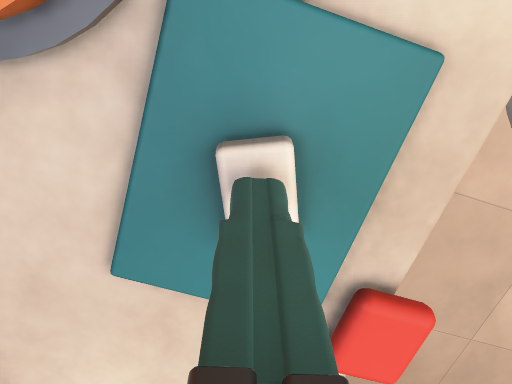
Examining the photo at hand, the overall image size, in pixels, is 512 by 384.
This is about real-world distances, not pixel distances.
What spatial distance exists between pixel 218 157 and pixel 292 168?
0.033 m

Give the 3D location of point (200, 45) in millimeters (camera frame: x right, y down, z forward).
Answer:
(-23, -62, 167)

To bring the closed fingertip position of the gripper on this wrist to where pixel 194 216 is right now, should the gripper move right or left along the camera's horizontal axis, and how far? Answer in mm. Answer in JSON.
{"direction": "left", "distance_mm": 32}

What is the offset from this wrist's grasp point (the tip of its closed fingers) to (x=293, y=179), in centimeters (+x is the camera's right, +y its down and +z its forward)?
(1.6, -0.7, 1.1)

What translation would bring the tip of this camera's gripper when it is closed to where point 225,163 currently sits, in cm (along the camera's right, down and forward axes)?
(-1.4, -1.4, 0.6)

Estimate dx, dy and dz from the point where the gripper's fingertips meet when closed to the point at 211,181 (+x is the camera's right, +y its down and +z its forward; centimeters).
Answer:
(-2.2, -0.7, 2.5)

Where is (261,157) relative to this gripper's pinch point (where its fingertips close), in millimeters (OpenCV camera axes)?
(2, -17, 5)

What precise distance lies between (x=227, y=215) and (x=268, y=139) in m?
0.040

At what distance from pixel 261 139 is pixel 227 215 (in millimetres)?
39

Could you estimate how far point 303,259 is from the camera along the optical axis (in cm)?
11.1

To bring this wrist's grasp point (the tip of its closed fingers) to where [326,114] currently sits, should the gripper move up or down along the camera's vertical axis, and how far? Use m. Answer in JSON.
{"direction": "up", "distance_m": 0.037}

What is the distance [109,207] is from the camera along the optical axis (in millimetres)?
207

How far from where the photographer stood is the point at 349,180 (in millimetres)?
194

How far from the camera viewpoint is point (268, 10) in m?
0.161

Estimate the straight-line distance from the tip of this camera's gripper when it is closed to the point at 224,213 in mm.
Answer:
27

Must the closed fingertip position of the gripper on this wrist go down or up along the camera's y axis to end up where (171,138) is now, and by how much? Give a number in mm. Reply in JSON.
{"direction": "up", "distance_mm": 26}

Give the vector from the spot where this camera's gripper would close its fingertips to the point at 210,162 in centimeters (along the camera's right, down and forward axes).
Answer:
(-2.2, -1.6, 2.1)

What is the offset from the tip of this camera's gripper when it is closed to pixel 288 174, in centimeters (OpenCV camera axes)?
(1.4, -0.9, 0.9)

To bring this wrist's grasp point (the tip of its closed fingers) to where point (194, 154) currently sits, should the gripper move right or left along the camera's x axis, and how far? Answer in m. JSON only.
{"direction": "left", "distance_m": 0.030}

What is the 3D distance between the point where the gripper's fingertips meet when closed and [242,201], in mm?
26
